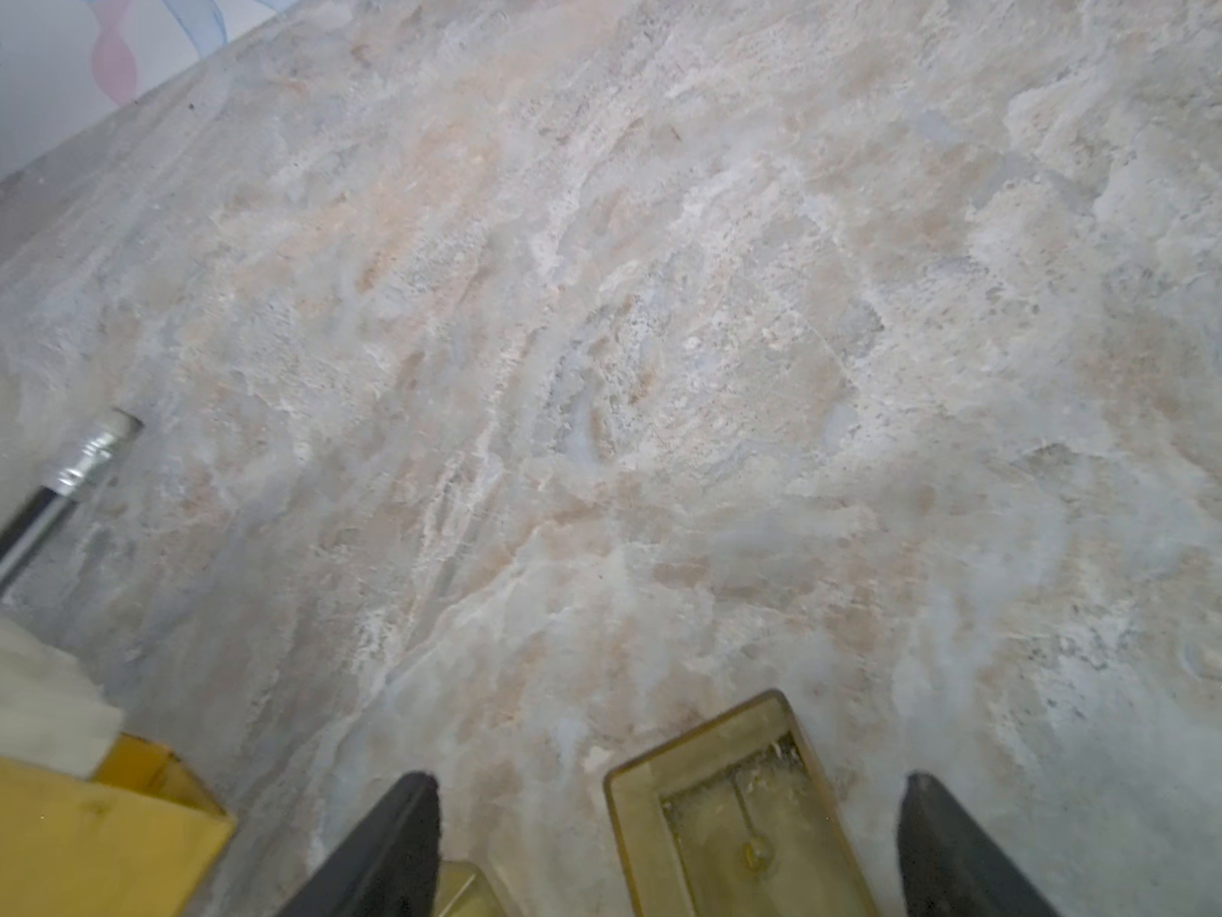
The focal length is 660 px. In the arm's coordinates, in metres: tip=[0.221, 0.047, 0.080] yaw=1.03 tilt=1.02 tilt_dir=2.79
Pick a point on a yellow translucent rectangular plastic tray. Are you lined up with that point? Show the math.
Yellow translucent rectangular plastic tray: pixel (736, 863)
Spot straight below the gripper: (774, 825)
Gap right in the picture ≈ -0.010 m
Gap up in the picture ≈ -0.007 m
Picture right, in the arm's axes = (cos(yaw), sin(yaw)) = (cos(1.03), sin(1.03)) = (0.515, 0.857)
Picture up, in the arm's axes = (-sin(yaw), cos(yaw)) = (-0.857, 0.515)
Move = gap right × picture right + gap up × picture up = -0.010 × (0.515, 0.857) + (-0.007) × (-0.857, 0.515) = (0.001, -0.012) m
Goal = tip + move = (0.221, 0.047) + (0.001, -0.012) = (0.222, 0.035) m
Length of the move = √(0.001² + (-0.012)²) = 0.012 m
Lined up (within 0.02 m)? 0.012 < 0.02, so yes
